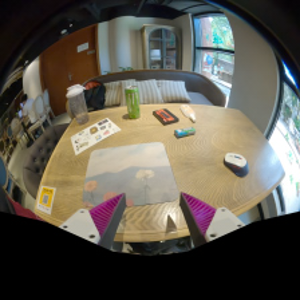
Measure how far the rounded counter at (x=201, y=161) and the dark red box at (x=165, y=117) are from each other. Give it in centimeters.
approx. 26.3 centimeters

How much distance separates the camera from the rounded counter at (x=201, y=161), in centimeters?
approx. 34.7 centimeters

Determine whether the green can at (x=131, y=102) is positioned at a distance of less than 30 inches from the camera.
yes

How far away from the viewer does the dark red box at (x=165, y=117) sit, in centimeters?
approx. 51.0 centimeters

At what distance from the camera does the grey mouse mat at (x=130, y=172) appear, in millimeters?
approx. 328 millimeters

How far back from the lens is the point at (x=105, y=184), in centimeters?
approx. 29.9 centimeters

